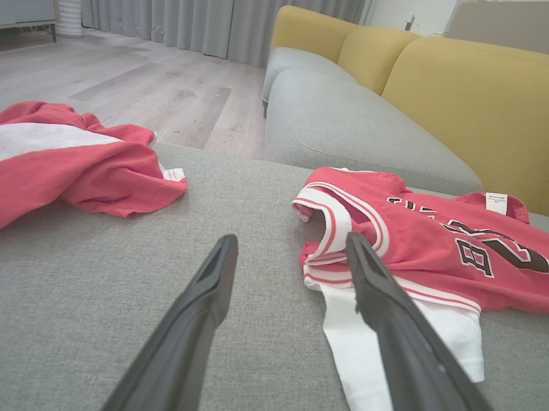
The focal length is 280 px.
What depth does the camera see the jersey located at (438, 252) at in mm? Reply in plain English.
Depth: 244 millimetres.
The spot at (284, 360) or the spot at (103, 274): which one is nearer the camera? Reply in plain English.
Going with the spot at (284, 360).
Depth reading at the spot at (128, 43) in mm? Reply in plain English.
Estimated at 2936 millimetres.
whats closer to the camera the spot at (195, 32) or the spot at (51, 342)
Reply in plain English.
The spot at (51, 342) is in front.
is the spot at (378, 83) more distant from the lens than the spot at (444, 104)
yes
